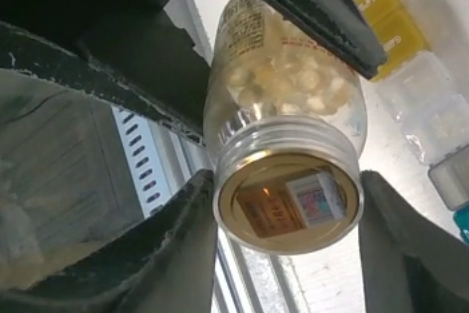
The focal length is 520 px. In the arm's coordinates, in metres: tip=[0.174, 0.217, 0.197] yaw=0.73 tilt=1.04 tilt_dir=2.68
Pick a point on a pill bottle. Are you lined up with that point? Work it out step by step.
Pill bottle: at (286, 122)
Spot straight below the gripper: (447, 165)
Gap right in the image ≈ 0.006 m (measured in the arm's xy plane; from this camera angle, the point appears left of the landing spot)
Gap up in the image ≈ 0.016 m
Image right, in the arm's axes = (cos(yaw), sin(yaw)) = (cos(0.73), sin(0.73)) = (0.745, 0.667)
Image up, in the arm's axes = (-sin(yaw), cos(yaw)) = (-0.667, 0.745)
Move = gap right × image right + gap up × image up = 0.006 × (0.745, 0.667) + 0.016 × (-0.667, 0.745) = (-0.006, 0.016) m
Target = tip + move = (0.174, 0.217) + (-0.006, 0.016) = (0.168, 0.233) m
Distance to move = √((-0.006)² + 0.016²) = 0.017 m
Lined up (within 0.02 m)? 0.017 < 0.02, so yes
